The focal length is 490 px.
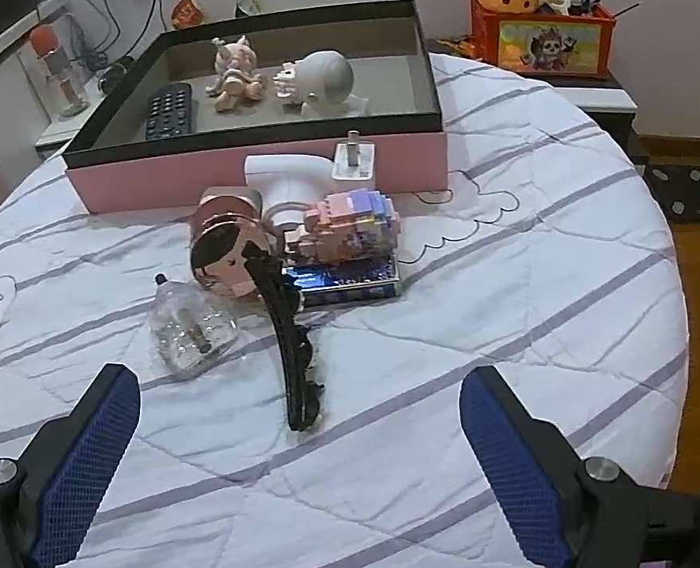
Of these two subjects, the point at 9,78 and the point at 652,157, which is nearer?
the point at 9,78

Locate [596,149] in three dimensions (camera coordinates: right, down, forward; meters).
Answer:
(0.194, -0.099, 0.335)

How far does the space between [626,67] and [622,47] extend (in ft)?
0.23

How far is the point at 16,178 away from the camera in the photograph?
987 millimetres

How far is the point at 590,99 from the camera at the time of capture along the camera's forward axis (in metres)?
0.94

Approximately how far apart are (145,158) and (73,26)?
1.25 m

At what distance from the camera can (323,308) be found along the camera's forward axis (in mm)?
273

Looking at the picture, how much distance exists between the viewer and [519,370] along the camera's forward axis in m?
0.23

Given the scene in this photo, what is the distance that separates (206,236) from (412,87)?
10.27 inches

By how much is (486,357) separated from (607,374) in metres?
0.07

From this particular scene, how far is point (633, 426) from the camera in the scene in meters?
0.20

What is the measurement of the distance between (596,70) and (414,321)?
105.4cm

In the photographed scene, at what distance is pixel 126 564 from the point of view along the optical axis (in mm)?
183

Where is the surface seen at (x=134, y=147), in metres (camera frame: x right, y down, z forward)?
(-0.150, -0.095, 0.310)

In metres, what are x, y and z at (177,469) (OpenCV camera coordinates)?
(-0.081, 0.092, 0.215)

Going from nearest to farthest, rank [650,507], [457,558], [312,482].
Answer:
1. [650,507]
2. [457,558]
3. [312,482]

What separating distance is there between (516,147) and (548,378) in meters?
0.19

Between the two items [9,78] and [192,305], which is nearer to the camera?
[192,305]

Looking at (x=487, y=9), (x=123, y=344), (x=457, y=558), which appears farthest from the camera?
(x=487, y=9)

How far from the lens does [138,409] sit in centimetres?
10.9

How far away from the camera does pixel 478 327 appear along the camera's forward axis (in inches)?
9.93

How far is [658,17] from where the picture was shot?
1050 mm
